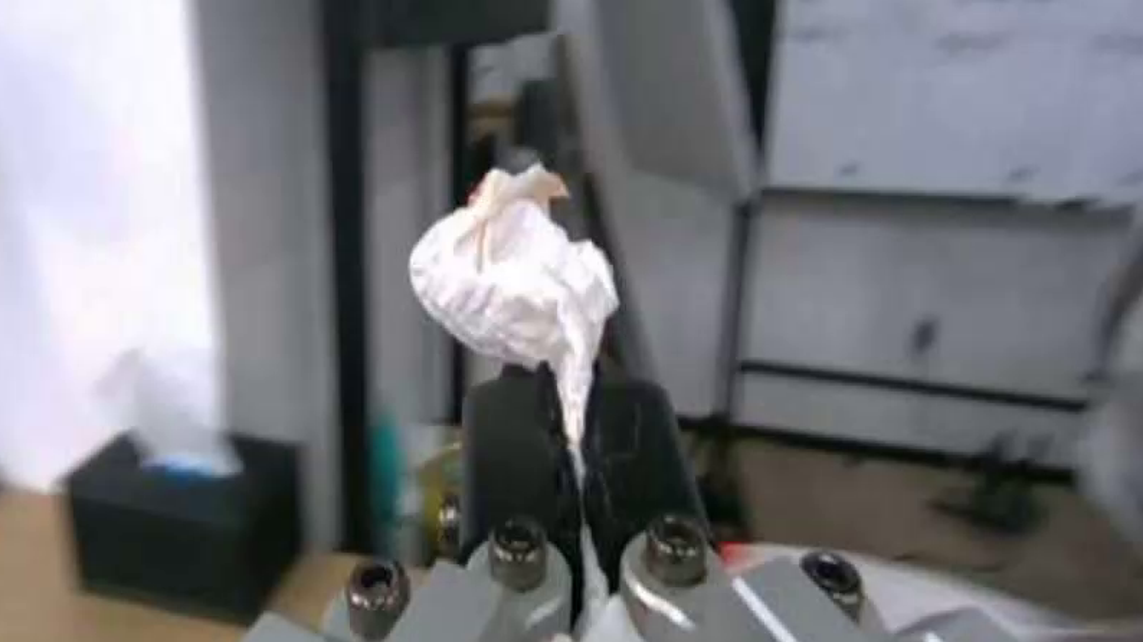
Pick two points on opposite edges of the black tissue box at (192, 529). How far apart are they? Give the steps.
Actual span ≈ 21.7 cm
Edge pixels: (72, 529), (300, 529)
Span in pixels = 300 - 72 = 228 px
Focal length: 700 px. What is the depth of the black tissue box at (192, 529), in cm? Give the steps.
Distance from the camera = focal length · actual span / span in pixels = 700 · 21.7 / 228 = 66.6 cm
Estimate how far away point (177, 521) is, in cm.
64.4
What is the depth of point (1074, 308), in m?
2.610
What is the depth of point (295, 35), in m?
0.790
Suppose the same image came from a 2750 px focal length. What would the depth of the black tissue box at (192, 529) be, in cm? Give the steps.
Distance from the camera = focal length · actual span / span in pixels = 2750 · 21.7 / 228 = 261.7 cm
